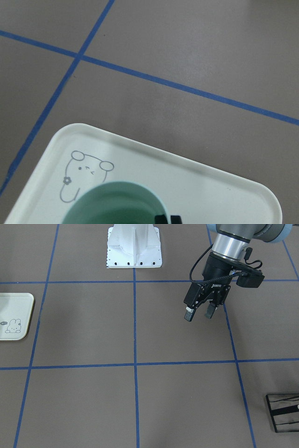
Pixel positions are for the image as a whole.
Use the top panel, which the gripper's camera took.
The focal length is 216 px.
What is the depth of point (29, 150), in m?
0.266
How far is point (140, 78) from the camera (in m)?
0.319
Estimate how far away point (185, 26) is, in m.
0.366
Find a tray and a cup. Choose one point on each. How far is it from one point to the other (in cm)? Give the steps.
Tray: at (210, 182), depth ≈ 25.3 cm
Cup: at (117, 206), depth ≈ 20.4 cm
Offset in the image plane ≈ 10.2 cm
Depth offset = 25.3 - 20.4 = 4.9 cm
Distance = sqrt(offset in the image plane^2 + depth offset^2) = sqrt(10.2^2 + 4.9^2) = 11.3 cm
